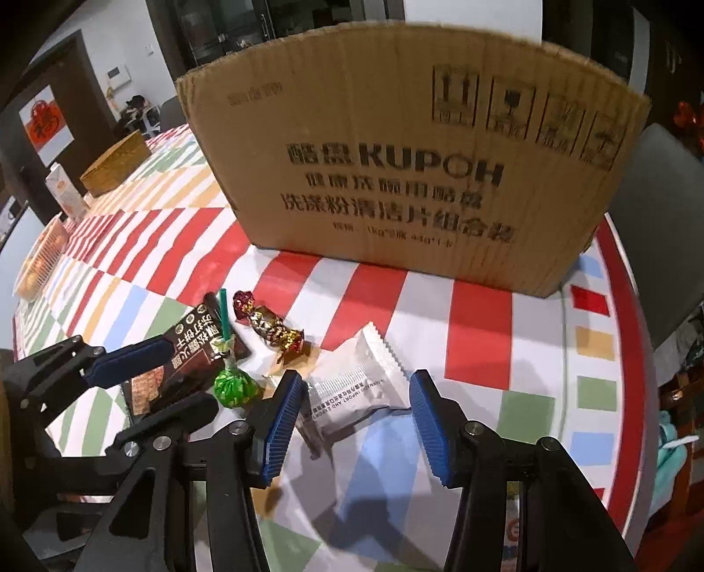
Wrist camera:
How far back from the lens is the lollipop @ 233,387?
Answer:
around 5.3 inches
What's the depth of the tall open cardboard box @ 418,176 in this frame?
Answer:
around 4.4 inches
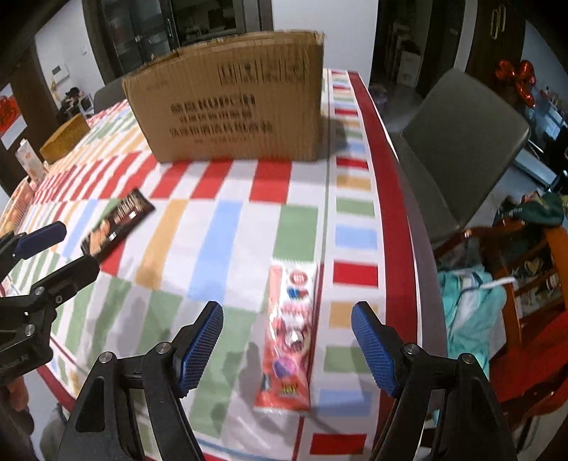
How far back from the lens is the long pink-red snack packet @ 289,337?
Answer:
around 5.9 inches
What's the depth of pixel 422,87 in this frame?
Answer:
around 81.5 inches
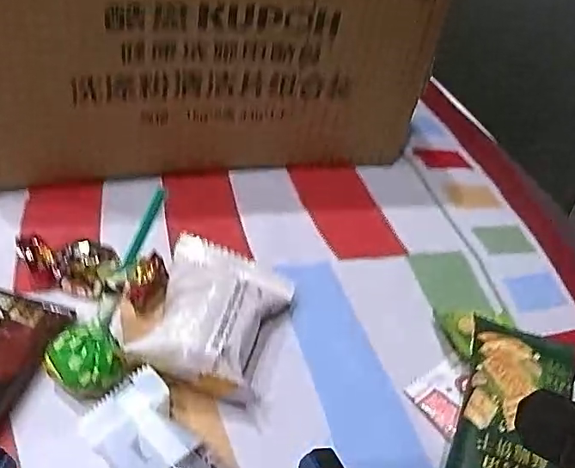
How far back from the lens is the brown cardboard box @ 190,21?
Answer:
around 8.2 inches
What's the depth of the white packet @ 216,318 in this frame?
Answer:
around 6.9 inches
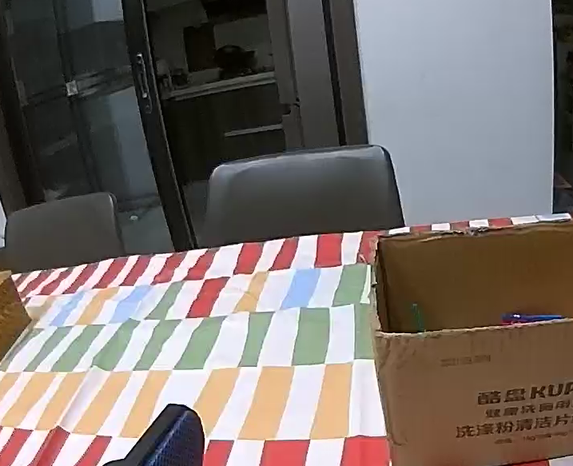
How far back from the lens is the open brown cardboard box @ 531,364?
Answer:
around 11.2 inches
What's the depth of pixel 518,448 in this frame?
Answer:
around 12.8 inches
